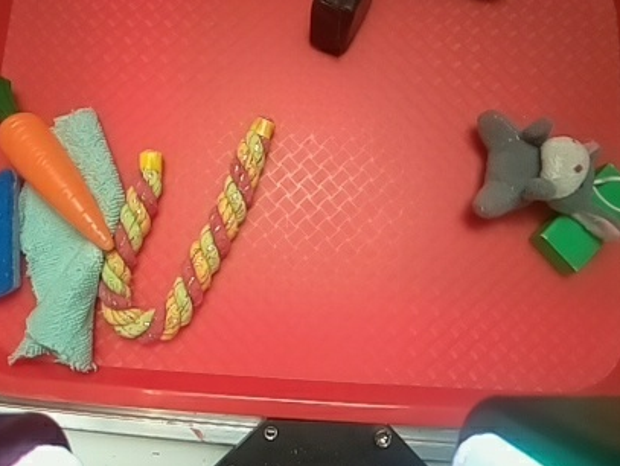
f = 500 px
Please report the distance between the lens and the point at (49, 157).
approx. 269 mm
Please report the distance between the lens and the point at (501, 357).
approx. 291 mm
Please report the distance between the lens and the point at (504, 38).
approx. 318 mm
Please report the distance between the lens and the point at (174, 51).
approx. 300 mm
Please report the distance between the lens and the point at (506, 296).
approx. 297 mm
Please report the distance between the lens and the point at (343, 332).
approx. 284 mm
